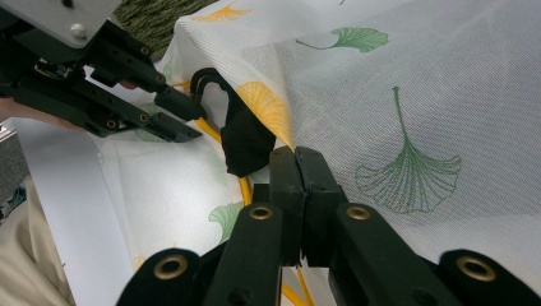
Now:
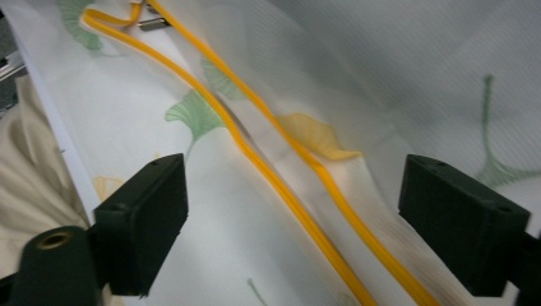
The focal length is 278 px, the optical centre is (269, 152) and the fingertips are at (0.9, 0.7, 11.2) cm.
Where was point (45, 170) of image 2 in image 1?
[45, 266]
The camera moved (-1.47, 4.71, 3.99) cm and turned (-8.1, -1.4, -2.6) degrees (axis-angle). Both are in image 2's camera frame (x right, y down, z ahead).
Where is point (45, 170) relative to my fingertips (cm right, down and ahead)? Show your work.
Match in image 1: (45, 266)
Lens distortion: small
With the camera's turn undone = (45, 266) rotated by (8.1, 1.4, 2.6) degrees = (61, 211)
Shift in y = 211 - 170 = 41 px
Pixels from centre = 211 - 152 = 59 px
Depth = (focal length * move down - pixels from centre * move ahead) / shift = (278 * 4.71 - 59 * 3.99) / 41 = (1309.38 - 235.41) / 41 = 1073.97 / 41 = 26.2 cm
Right of the camera ~ -21.4 cm
Down from the camera ~ 1.7 cm
Offset = (right, down, depth) - fingertips = (-21.4, 1.7, 26.2) - (0.9, 0.7, 11.2) = (-22.3, 1.0, 15.0) cm
Is that point where the fingertips would close? no
